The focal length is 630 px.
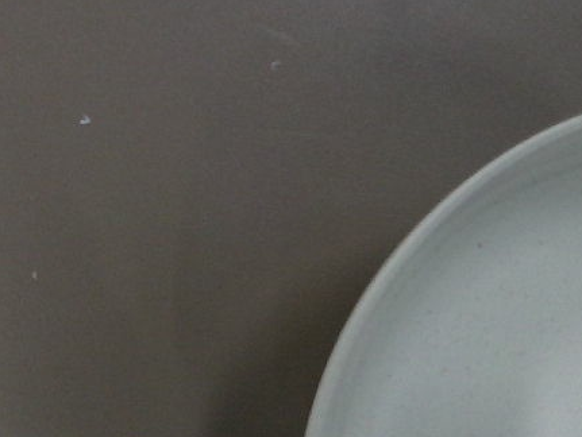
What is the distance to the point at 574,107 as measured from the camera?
0.218 m

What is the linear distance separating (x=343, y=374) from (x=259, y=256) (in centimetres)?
3.9

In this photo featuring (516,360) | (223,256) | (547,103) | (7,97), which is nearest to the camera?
(7,97)

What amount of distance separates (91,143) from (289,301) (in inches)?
2.70

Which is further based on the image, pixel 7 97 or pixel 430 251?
pixel 430 251

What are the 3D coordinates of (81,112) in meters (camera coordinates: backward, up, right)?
(-0.156, 0.027, -0.053)

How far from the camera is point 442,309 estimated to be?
182 mm

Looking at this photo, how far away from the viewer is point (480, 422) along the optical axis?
18.7 cm

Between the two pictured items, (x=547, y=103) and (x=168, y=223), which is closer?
(x=168, y=223)

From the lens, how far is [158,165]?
163 millimetres

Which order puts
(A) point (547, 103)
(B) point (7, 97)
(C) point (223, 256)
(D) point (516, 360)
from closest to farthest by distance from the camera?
(B) point (7, 97), (C) point (223, 256), (D) point (516, 360), (A) point (547, 103)

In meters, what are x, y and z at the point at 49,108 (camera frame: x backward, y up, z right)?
(-0.153, 0.027, -0.060)

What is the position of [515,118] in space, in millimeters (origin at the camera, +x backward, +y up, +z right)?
(-208, 33, 73)

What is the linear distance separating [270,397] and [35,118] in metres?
0.096

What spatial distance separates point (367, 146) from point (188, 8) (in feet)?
0.213

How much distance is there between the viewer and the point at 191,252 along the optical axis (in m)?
0.166

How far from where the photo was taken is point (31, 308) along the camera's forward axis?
0.151 meters

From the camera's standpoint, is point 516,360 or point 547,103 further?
point 547,103

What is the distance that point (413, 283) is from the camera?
0.179m

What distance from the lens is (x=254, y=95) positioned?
0.173 meters

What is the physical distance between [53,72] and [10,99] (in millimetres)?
12

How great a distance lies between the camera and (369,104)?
18.7 cm

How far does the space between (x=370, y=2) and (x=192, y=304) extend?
0.103m
